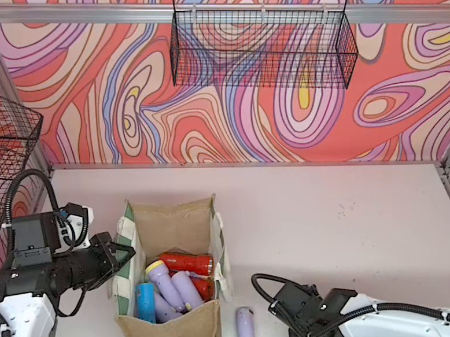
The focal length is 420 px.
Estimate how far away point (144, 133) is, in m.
1.182
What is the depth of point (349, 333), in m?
0.606
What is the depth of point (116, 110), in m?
1.125
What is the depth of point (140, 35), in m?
0.970
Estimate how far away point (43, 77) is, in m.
1.035
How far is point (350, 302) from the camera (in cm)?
63.3
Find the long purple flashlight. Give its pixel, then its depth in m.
(180, 285), 0.886 m
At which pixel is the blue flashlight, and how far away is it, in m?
(145, 299), 0.856 m
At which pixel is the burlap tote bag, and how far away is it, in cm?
(170, 295), 89.7 cm
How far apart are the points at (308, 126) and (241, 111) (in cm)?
19.2
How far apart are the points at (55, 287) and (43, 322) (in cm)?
5.5
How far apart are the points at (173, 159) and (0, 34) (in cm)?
52.4
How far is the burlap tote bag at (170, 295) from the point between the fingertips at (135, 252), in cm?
15.2
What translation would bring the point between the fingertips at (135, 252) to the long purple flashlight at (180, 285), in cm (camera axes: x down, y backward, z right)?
8.0, -9.2, 7.3
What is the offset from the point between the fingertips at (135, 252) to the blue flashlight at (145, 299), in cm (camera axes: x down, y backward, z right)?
10.1, -6.1, 0.6
